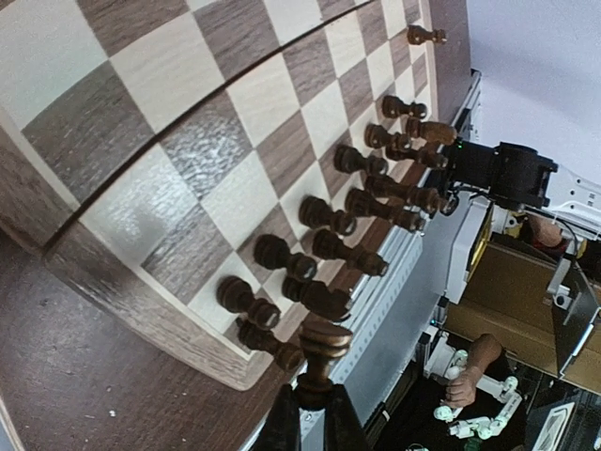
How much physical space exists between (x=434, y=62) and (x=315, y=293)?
222mm

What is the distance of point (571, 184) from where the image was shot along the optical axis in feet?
0.994

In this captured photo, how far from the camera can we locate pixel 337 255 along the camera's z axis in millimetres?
171

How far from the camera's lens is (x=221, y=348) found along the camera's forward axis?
142 millimetres

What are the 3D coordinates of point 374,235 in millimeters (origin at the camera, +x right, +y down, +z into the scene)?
(63, 1, 303)

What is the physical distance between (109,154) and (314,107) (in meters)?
0.093

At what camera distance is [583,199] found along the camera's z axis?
0.296 meters

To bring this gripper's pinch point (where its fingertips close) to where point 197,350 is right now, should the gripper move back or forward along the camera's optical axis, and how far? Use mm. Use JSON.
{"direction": "forward", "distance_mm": 36}

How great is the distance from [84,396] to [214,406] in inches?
3.93

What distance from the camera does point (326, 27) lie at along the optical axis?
0.125 metres

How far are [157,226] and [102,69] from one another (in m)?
0.053

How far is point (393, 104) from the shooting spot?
18.4 cm

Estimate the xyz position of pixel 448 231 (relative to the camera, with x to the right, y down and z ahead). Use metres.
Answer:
(0.271, -0.005, 0.574)

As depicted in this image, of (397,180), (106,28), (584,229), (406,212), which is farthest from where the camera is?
(584,229)

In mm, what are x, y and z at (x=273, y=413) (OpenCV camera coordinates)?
(-9, 47, 74)

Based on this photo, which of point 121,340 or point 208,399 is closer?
point 121,340

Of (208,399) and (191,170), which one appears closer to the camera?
(191,170)

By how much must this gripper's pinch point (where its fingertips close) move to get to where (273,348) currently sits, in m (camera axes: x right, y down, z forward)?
(-0.018, 0.001, 0.049)

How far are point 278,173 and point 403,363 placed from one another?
0.668m

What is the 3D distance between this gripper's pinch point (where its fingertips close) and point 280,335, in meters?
0.090

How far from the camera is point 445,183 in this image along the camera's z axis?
40.9 cm

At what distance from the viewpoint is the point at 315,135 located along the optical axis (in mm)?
146

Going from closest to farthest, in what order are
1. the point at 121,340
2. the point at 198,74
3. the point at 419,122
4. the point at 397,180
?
the point at 198,74 < the point at 121,340 < the point at 419,122 < the point at 397,180

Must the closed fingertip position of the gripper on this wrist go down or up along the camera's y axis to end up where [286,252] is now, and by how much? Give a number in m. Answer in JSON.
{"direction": "up", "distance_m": 0.045}

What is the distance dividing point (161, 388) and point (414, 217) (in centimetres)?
17.0

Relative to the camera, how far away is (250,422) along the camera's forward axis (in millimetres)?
237
